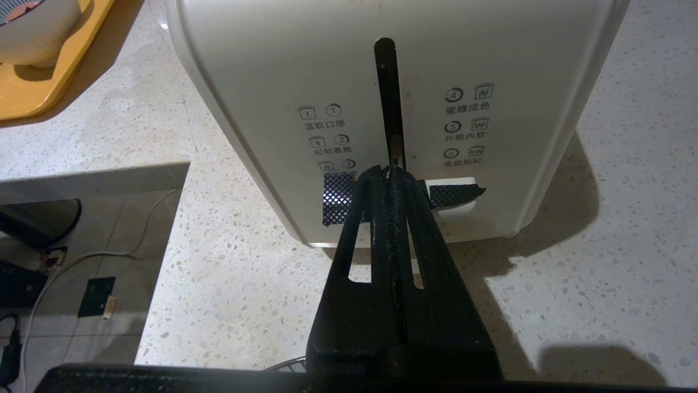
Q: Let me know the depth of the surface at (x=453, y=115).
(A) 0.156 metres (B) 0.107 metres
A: (B)
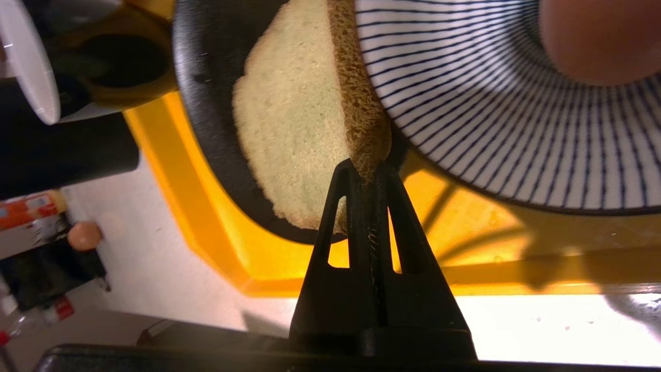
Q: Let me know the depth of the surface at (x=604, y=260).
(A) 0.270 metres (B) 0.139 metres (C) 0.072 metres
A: (B)
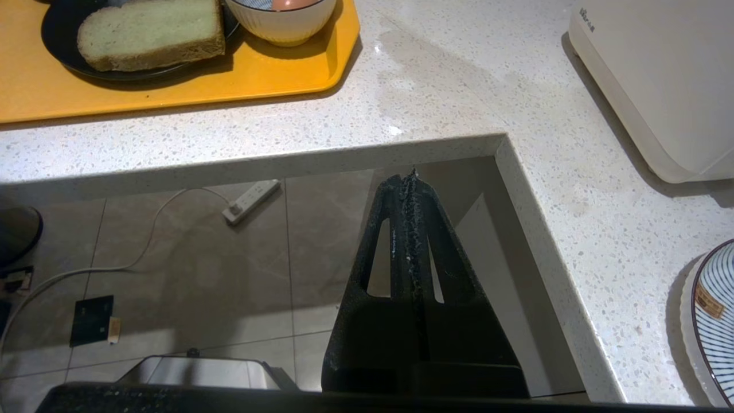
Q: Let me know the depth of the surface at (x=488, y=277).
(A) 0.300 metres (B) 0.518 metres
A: (B)
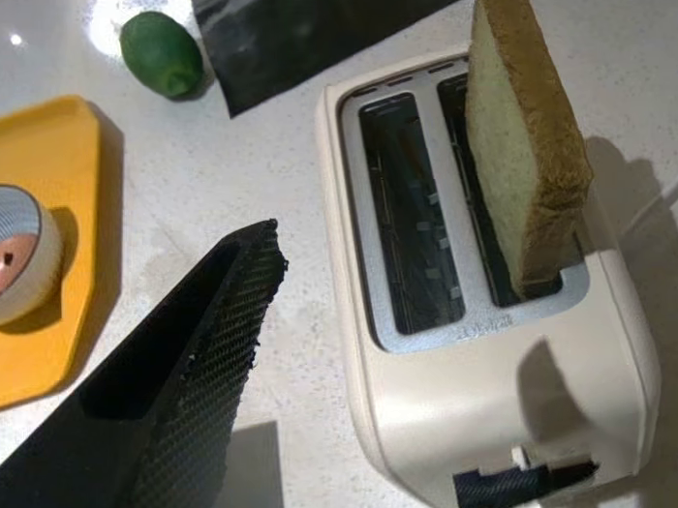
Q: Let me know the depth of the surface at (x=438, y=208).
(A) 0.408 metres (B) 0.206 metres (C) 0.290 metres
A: (C)
